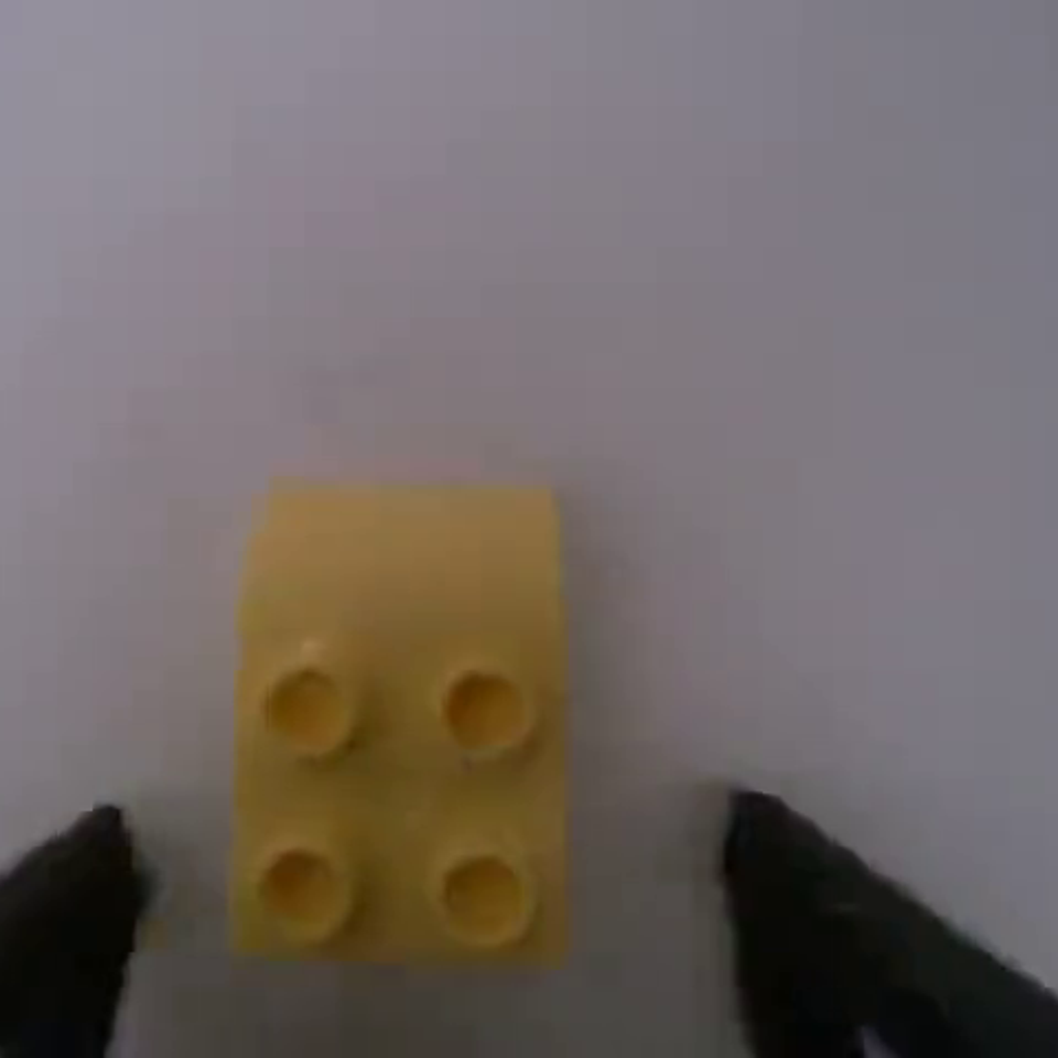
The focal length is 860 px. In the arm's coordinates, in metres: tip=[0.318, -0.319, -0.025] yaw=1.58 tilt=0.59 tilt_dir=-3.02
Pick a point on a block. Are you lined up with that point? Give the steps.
Block: pixel (402, 677)
Spot straight below the gripper: (433, 849)
Gap right in the picture ≈ -0.002 m
Gap up in the picture ≈ 0.019 m
Picture right, in the arm's axes = (cos(yaw), sin(yaw)) = (cos(1.58), sin(1.58)) = (-0.009, 1.000)
Picture up, in the arm's axes = (-sin(yaw), cos(yaw)) = (-1.000, -0.009)
Move = gap right × picture right + gap up × picture up = -0.002 × (-0.009, 1.000) + 0.019 × (-1.000, -0.009) = (-0.019, -0.002) m
New position = tip + move = (0.318, -0.319) + (-0.019, -0.002) = (0.299, -0.321) m
Distance to move = √((-0.019)² + (-0.002)²) = 0.019 m
Lined up (within 0.02 m)? 0.019 < 0.02, so yes
